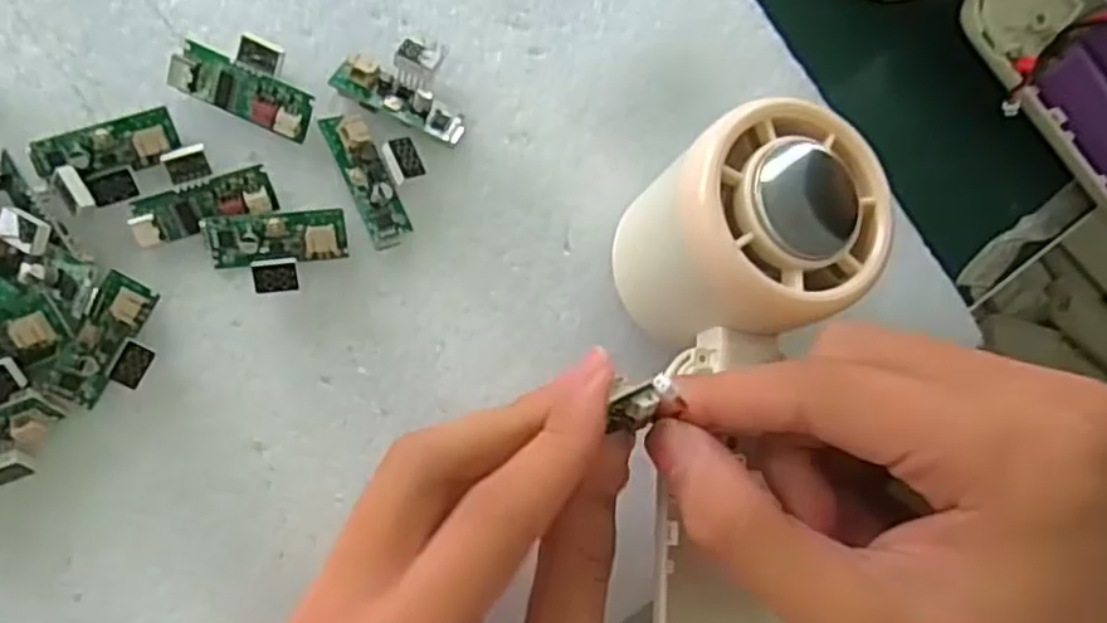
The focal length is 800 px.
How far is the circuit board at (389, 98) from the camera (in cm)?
23.1
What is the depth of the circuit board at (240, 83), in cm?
22.6
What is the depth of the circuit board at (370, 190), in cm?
22.9
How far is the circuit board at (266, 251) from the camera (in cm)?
22.4
